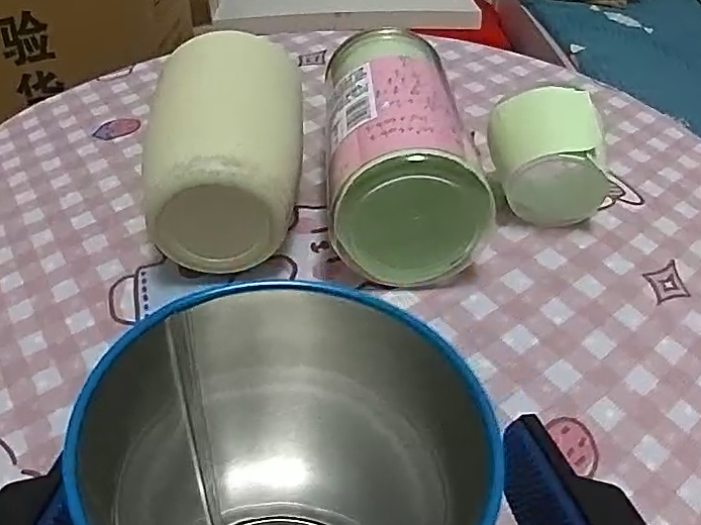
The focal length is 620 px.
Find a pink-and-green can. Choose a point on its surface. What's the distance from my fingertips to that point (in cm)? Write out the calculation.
Where the fingertips would meet: pixel (316, 431), depth: about 12.9 cm
Pink-and-green can: pixel (404, 162), depth: about 23.0 cm
Ahead = object depth - fingertip depth = 23.0 - 12.9 = 10.1 cm
Right of the fingertips: about 3.4 cm
Down from the fingertips: about -7.3 cm
Total distance = sqrt(ahead^2 + right^2 + down^2) = sqrt(10.1^2 + 3.4^2 + (-7.3)^2) = 12.9 cm
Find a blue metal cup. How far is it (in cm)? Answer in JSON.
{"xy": [286, 500], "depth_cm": 14.6}
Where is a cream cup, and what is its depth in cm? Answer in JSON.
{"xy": [222, 162], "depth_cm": 23.8}
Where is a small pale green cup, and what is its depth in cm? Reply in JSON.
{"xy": [548, 162], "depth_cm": 26.2}
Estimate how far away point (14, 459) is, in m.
0.212
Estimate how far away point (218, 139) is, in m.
0.245
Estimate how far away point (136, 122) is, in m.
0.398
